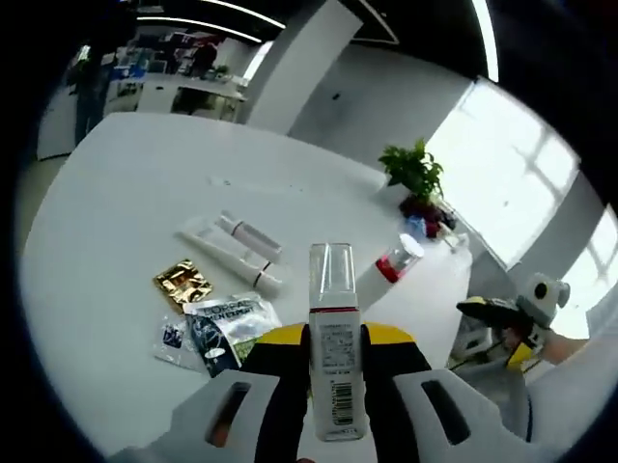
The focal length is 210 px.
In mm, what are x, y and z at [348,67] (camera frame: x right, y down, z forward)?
(311, -2754, 2428)

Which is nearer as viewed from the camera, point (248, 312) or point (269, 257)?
point (248, 312)

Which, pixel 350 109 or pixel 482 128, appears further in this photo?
pixel 350 109

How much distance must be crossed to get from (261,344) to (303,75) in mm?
2895

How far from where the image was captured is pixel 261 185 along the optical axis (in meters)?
0.487

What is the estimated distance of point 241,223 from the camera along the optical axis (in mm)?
311

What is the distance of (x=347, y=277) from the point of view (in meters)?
0.115

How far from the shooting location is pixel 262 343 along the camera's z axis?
8.4 cm

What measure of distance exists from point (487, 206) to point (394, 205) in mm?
1604

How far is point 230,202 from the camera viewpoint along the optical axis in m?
0.378

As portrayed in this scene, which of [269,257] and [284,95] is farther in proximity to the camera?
[284,95]

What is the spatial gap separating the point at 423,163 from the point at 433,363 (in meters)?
0.909

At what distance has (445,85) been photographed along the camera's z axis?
5.729 feet

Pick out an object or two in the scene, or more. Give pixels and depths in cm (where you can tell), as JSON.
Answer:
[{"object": "white table", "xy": [126, 183]}, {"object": "white bottle", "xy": [335, 386], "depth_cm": 8.6}, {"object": "pump bottle", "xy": [398, 258], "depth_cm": 23.1}, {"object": "potted plant", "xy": [415, 174], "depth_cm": 87.9}, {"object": "gold sachet", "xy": [182, 283], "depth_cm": 20.7}]

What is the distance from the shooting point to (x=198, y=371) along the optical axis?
145 millimetres

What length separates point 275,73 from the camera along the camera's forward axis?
1.800 m

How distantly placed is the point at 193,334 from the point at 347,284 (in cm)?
18.8

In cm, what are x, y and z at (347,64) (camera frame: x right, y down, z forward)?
(30.0, -283.9, 243.0)
